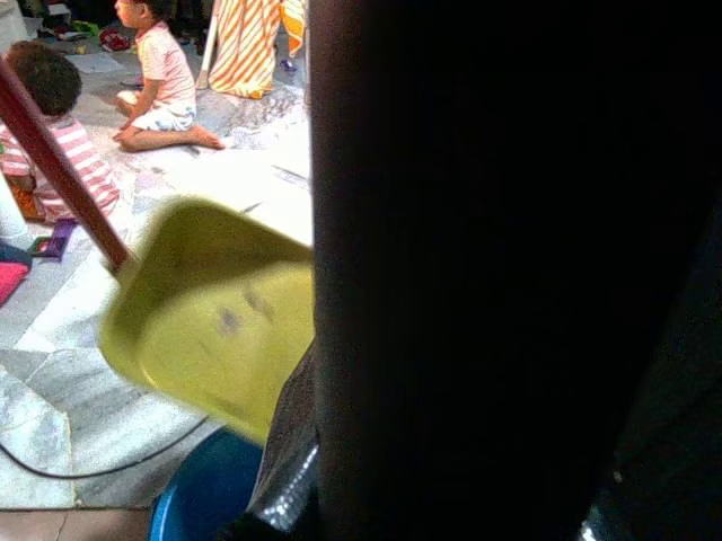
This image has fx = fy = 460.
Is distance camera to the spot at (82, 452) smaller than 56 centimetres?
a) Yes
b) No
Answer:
b) No
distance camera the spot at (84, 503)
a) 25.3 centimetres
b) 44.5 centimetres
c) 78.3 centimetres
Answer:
c) 78.3 centimetres
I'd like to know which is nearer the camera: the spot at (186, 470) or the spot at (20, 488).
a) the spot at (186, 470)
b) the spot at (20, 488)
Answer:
a) the spot at (186, 470)
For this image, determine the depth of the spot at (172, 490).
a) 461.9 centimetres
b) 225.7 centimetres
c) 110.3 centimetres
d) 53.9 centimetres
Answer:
d) 53.9 centimetres
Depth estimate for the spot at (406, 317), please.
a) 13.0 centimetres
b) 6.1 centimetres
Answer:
b) 6.1 centimetres
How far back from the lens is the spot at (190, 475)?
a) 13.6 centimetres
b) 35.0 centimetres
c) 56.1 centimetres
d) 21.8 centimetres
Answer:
c) 56.1 centimetres
